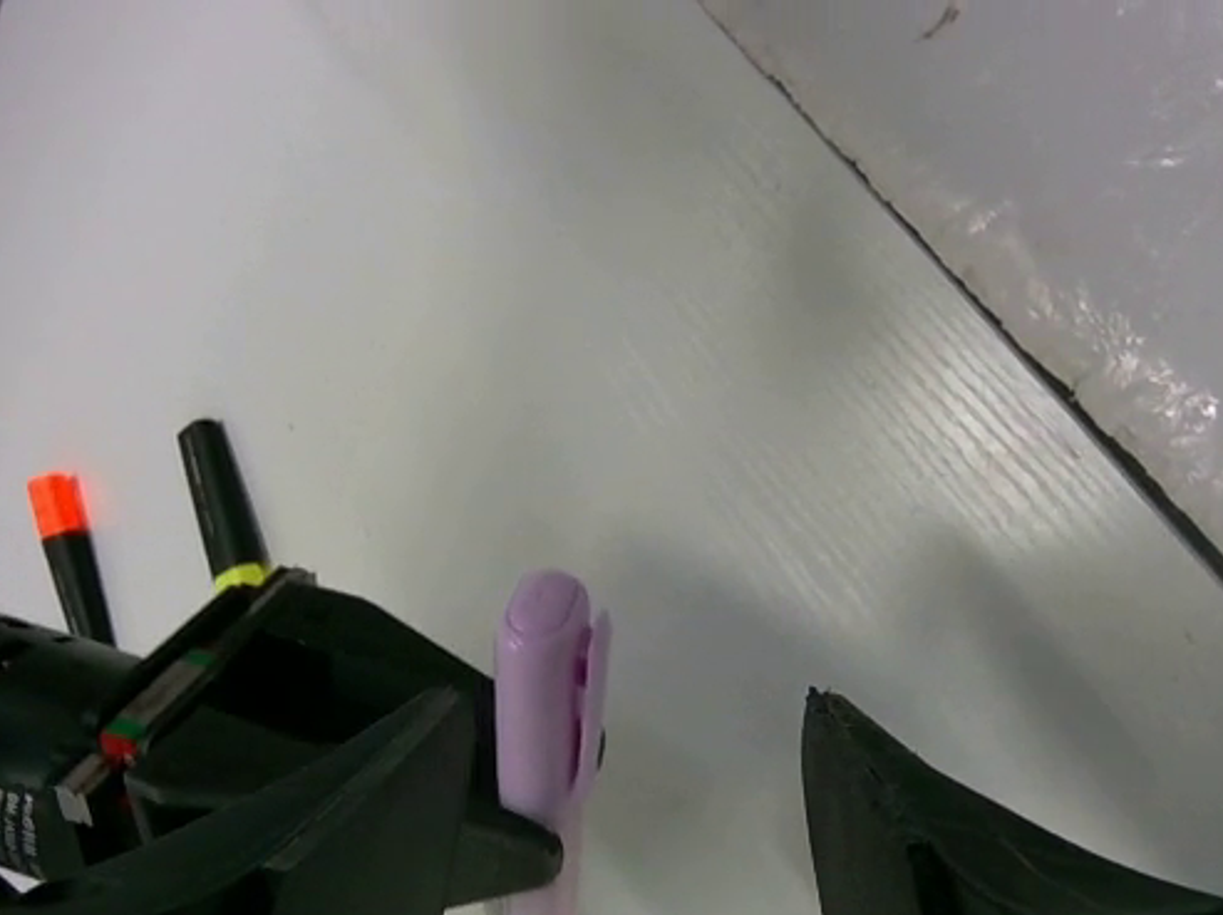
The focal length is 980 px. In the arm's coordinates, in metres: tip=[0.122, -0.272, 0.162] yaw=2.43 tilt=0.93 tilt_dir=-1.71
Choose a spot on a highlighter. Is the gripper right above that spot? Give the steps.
Highlighter: pixel (544, 792)
Spot straight below the gripper: (969, 601)
Gap right in the image ≈ -0.031 m
Gap up in the image ≈ -0.023 m
Image right, in the arm's axes = (cos(yaw), sin(yaw)) = (cos(2.43), sin(2.43)) = (-0.757, 0.653)
Image up, in the arm's axes = (-sin(yaw), cos(yaw)) = (-0.653, -0.757)
Move = gap right × image right + gap up × image up = -0.031 × (-0.757, 0.653) + (-0.023) × (-0.653, -0.757) = (0.038, -0.003) m
New position = tip + move = (0.122, -0.272) + (0.038, -0.003) = (0.160, -0.275) m
Distance to move = √(0.038² + (-0.003)²) = 0.038 m
Lined up (within 0.02 m)? 0.038 ≥ 0.02, so no
